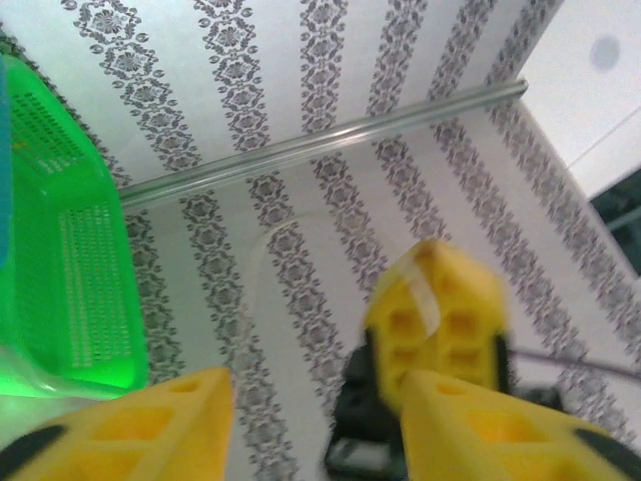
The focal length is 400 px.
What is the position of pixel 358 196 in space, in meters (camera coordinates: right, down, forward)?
(0.087, -0.092, 0.778)

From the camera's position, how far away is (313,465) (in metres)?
0.62

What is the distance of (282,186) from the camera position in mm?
781

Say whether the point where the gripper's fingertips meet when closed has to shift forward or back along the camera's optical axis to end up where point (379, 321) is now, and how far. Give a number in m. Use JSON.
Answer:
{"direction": "forward", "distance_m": 0.049}

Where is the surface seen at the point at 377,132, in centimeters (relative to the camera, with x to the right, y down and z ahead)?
(13.0, -22.7, 80.7)

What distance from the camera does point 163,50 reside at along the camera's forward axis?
0.51 metres

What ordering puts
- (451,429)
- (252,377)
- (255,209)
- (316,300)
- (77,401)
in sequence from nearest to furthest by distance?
1. (451,429)
2. (77,401)
3. (252,377)
4. (316,300)
5. (255,209)

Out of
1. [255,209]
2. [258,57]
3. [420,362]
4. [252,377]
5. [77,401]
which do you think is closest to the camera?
[420,362]

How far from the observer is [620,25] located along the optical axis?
1.51 m

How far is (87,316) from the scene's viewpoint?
1.729 feet

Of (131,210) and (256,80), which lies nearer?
(256,80)

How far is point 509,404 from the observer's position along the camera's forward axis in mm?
73

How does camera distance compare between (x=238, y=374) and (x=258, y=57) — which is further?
(x=238, y=374)

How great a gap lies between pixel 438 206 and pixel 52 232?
65.9cm

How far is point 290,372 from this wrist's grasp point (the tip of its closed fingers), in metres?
0.61

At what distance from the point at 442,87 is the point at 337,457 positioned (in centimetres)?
79.3

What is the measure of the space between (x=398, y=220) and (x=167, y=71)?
0.47 metres

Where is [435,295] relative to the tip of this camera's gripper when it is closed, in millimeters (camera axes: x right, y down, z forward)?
(42, -16, 44)

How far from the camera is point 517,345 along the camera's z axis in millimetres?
690

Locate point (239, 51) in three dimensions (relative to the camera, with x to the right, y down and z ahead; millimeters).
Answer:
(-104, -270, 550)

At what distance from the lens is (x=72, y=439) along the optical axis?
61 mm

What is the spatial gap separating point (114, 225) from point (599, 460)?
25.19 inches

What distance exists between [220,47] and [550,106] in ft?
6.61

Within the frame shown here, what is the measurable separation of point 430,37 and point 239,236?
0.48 m

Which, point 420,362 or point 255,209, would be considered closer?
point 420,362

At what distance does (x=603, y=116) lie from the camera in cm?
179.1

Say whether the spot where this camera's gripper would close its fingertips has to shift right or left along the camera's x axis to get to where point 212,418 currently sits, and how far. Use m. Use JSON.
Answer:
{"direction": "left", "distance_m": 0.021}
